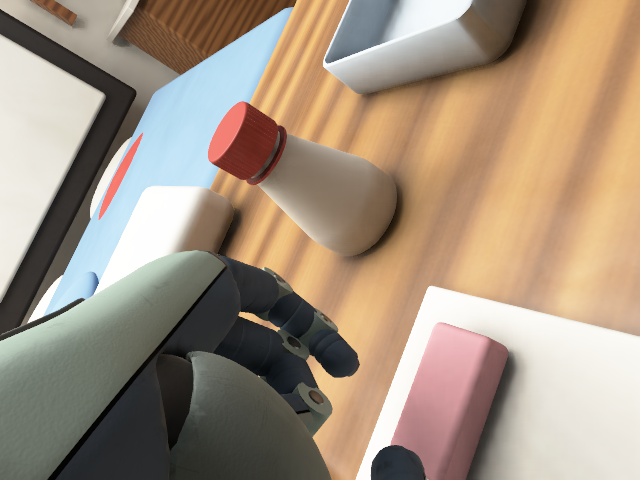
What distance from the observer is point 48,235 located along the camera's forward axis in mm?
2507

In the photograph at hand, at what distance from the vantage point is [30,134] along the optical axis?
7.833 feet

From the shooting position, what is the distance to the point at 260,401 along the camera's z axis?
80mm

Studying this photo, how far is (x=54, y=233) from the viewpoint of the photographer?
252.2 centimetres

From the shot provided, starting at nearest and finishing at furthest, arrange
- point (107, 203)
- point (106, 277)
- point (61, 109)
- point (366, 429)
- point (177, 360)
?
point (177, 360) → point (366, 429) → point (106, 277) → point (107, 203) → point (61, 109)

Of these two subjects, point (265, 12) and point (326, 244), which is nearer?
point (326, 244)

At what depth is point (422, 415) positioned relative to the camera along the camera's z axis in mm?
159

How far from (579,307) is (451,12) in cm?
19.6

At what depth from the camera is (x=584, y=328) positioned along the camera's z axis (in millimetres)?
145

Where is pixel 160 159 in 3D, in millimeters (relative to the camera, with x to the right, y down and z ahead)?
(-482, -243, 1408)

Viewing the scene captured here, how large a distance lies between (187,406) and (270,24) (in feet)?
3.795

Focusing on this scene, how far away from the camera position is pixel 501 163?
0.202 metres

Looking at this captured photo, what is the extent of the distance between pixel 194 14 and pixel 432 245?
2.769 meters

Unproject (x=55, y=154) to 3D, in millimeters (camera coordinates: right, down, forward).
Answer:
(-1395, -451, 2457)

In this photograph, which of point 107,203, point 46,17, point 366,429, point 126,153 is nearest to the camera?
point 366,429

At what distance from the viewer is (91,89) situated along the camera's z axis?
2.519 metres

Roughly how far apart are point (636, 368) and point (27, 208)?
2796 mm

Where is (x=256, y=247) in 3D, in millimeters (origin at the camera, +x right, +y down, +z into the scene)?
(-47, 6, 348)

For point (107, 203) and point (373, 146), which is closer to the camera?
point (373, 146)

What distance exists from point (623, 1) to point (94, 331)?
22.4cm

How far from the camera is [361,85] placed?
30.1cm

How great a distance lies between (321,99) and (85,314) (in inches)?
12.39
